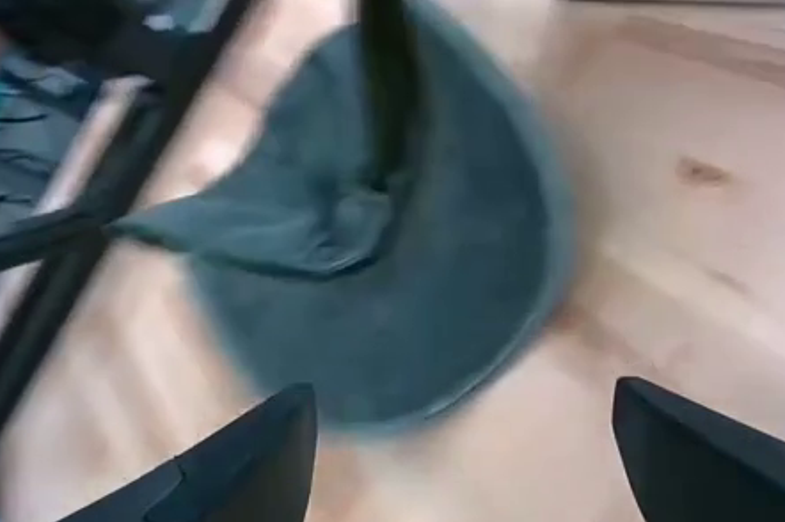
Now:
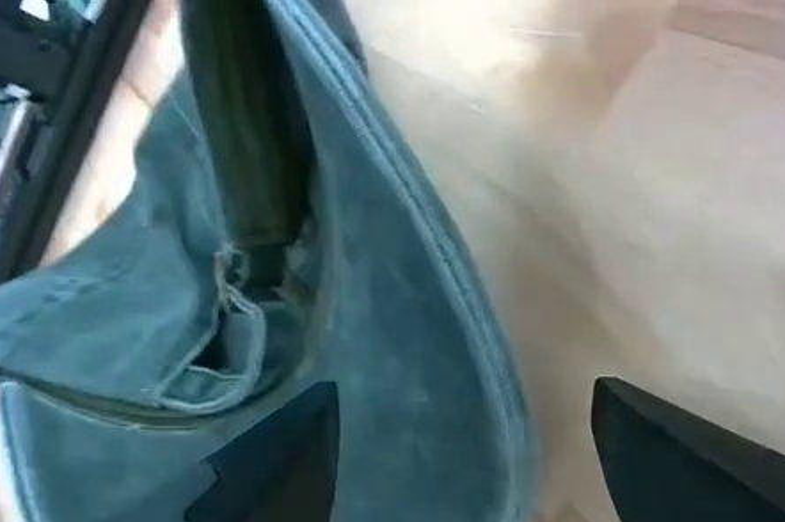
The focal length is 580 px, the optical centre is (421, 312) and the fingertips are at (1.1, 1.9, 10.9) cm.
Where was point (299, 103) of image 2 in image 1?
[424, 72]
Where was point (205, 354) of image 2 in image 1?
[326, 242]
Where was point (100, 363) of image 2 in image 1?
[253, 245]
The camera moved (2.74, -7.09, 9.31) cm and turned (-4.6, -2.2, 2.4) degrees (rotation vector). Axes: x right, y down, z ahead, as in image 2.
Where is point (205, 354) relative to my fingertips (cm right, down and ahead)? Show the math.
In image 1: (326, 242)
Lens distortion: small
Without the rotation = (326, 242) rotated by (4.6, 2.2, -2.4) degrees = (344, 198)
Parallax in y = 198 - 354 = -156 px
Pixels from centre = 198 - 312 = -114 px
Depth = (focal length * move down - pixels from centre * move ahead) / parallax = (580 * (-7.09) - (-114) * 9.31) / (-156) = (-4112.2 - (-1061.34)) / (-156) = -3050.86 / (-156) = 19.6 cm
Right of the camera = (x - centre x) * depth / focal length = (205 - 421) * 19.6 / 580 = -7.3 cm
Down from the camera = (y - centre y) * depth / focal length = (354 - 312) * 19.6 / 580 = 1.4 cm
Offset = (right, down, depth) - fingertips = (-7.3, 1.4, 19.6) - (1.1, 1.9, 10.9) = (-8.4, -0.5, 8.7) cm
Between the fingers? no
